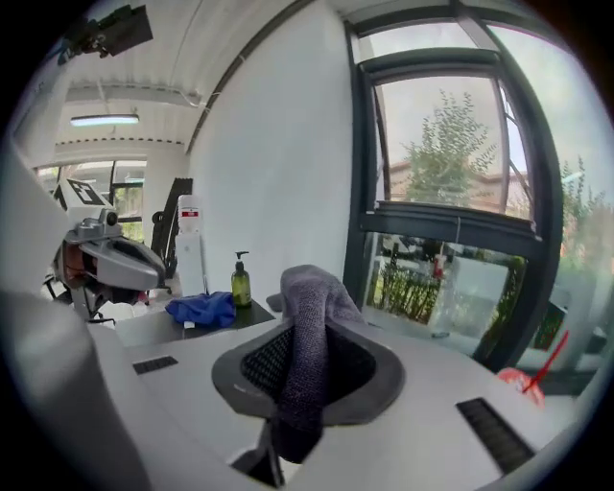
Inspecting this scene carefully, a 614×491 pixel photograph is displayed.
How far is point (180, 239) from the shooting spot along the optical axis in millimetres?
1318

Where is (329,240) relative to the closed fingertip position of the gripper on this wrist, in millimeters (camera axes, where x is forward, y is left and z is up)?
(393, -75, 77)

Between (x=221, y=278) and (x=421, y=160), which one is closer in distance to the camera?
(x=421, y=160)

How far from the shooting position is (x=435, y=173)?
426mm

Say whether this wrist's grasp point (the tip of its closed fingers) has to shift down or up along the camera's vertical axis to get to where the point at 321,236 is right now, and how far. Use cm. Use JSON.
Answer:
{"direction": "up", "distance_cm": 8.7}

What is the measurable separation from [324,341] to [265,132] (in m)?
0.758

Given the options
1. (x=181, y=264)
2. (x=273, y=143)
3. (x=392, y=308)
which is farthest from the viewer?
(x=181, y=264)

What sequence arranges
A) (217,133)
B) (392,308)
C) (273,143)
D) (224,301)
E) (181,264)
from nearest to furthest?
(224,301), (273,143), (392,308), (217,133), (181,264)

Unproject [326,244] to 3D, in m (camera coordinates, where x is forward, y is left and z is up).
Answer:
(0.493, -0.057, 0.010)

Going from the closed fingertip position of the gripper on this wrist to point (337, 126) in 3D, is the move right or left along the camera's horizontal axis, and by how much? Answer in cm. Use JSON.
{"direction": "right", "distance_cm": 10.5}

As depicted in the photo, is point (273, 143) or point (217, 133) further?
point (217, 133)

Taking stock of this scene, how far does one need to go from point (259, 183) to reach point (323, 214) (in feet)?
1.111

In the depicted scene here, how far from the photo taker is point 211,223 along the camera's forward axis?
44.39 inches

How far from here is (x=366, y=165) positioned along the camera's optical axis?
21.08 inches

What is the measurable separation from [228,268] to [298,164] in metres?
0.827

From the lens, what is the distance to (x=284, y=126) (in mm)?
457

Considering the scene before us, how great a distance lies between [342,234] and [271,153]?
427mm

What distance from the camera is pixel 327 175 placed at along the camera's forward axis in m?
0.438

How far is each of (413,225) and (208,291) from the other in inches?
83.68

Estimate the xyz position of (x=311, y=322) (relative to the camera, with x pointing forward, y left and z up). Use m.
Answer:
(0.090, -0.001, -0.050)

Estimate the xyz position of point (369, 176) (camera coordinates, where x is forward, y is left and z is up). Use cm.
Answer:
(53.6, -24.6, 28.8)

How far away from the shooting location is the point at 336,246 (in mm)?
535

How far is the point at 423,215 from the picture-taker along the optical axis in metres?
0.428

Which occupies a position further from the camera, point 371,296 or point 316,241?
point 371,296

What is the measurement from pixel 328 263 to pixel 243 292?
1.012 feet

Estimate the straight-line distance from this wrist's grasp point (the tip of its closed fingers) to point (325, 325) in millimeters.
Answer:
24

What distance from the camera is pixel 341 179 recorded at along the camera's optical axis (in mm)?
487
